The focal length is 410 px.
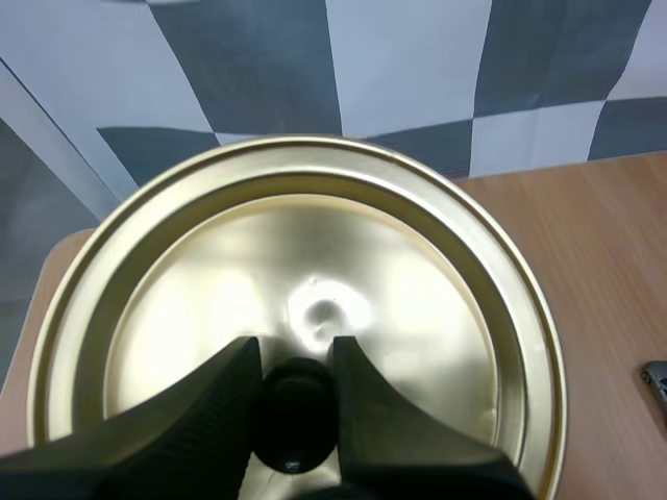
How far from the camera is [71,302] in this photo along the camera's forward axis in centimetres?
14.3

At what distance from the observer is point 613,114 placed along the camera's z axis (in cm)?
47.9

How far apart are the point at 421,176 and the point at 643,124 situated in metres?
0.49

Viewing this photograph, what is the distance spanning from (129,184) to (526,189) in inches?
21.31

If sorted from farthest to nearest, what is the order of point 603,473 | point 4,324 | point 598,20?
point 4,324 > point 598,20 > point 603,473

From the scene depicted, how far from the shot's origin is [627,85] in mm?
451

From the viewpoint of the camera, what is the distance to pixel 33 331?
45.0 centimetres

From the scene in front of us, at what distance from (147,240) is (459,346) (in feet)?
0.40

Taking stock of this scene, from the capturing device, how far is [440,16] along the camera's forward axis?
38.6cm

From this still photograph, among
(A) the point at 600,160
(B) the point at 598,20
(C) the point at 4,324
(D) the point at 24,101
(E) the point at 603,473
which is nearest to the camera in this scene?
(E) the point at 603,473

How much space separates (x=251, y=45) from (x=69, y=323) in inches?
13.18

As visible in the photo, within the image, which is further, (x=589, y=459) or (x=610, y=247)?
(x=610, y=247)

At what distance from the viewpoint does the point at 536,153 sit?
51.2 centimetres

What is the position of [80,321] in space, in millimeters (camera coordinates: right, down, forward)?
(-92, 26, 142)

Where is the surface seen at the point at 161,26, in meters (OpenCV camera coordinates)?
(-0.167, -0.207, 0.372)

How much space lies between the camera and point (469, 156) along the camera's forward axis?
1.661 ft

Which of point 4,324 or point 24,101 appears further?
point 4,324

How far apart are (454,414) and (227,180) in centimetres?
11.9

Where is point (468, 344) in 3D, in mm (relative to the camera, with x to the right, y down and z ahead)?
(47, 35, 149)

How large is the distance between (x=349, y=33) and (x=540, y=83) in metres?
0.22

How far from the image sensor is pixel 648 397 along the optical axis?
367 millimetres

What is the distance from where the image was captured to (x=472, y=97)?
453mm

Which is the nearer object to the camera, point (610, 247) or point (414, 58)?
point (414, 58)
